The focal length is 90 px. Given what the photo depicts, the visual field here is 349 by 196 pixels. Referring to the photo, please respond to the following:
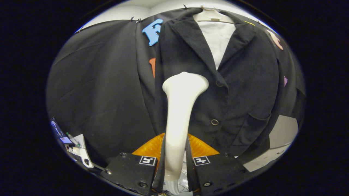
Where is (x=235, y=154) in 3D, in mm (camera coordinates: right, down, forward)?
(214, 231, 198)

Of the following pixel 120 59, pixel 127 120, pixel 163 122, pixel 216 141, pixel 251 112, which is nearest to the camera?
pixel 251 112

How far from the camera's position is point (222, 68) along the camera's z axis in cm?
18.3

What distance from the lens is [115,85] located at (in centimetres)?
64.8

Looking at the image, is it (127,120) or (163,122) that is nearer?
(163,122)

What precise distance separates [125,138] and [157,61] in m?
1.033

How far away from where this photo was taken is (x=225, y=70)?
0.181 meters

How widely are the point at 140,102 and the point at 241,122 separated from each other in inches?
36.17

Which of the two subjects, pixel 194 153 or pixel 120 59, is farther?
pixel 120 59

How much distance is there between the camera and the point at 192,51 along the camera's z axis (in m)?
0.192

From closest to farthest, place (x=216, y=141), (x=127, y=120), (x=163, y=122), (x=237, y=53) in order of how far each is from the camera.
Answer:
(x=237, y=53)
(x=216, y=141)
(x=163, y=122)
(x=127, y=120)

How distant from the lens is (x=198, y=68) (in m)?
0.207

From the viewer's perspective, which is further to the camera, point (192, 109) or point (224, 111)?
point (192, 109)

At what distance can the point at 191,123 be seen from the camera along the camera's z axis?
0.874 feet

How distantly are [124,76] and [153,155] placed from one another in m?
0.844

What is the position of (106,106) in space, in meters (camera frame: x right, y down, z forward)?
(-0.667, 0.084, 0.625)

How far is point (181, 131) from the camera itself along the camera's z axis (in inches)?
4.58

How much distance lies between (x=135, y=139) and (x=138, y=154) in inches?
44.02

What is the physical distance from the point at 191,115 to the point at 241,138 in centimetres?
19.5

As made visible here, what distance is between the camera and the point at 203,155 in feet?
0.248

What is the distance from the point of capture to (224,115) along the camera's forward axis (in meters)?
0.210

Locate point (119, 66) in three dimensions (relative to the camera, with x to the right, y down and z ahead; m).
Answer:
(-0.531, -0.344, 0.623)

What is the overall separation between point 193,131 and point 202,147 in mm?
183
